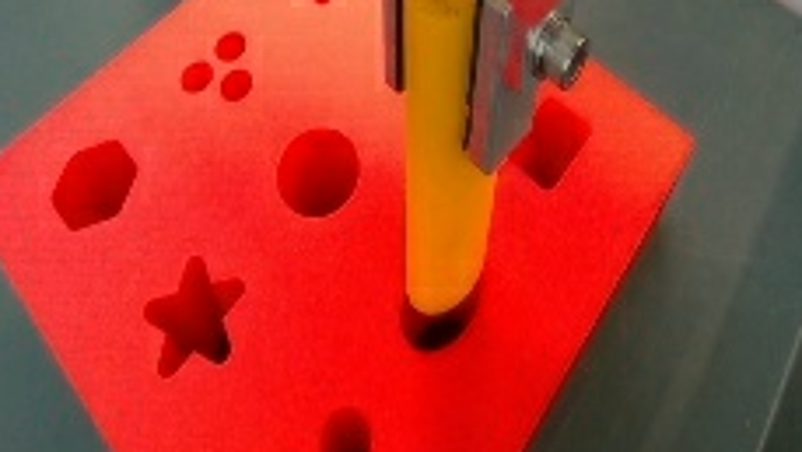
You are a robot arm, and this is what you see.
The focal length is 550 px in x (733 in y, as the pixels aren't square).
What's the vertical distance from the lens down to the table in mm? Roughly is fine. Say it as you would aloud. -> Two hundred forty-two millimetres.
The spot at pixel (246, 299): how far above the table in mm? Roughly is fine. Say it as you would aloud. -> Fifty millimetres.
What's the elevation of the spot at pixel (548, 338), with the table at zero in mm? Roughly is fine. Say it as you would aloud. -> Forty-nine millimetres.
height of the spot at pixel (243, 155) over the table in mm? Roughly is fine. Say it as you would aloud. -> Fifty millimetres.
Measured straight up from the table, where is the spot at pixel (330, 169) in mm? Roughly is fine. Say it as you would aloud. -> Thirty-one millimetres.
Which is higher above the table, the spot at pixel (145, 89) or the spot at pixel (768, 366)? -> The spot at pixel (145, 89).
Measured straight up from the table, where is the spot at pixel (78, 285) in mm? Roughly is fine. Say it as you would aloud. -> Fifty-one millimetres.
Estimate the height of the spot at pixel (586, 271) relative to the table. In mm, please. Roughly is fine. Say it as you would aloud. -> Fifty millimetres.
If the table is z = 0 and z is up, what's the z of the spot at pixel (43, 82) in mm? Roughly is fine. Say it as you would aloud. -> Zero millimetres.
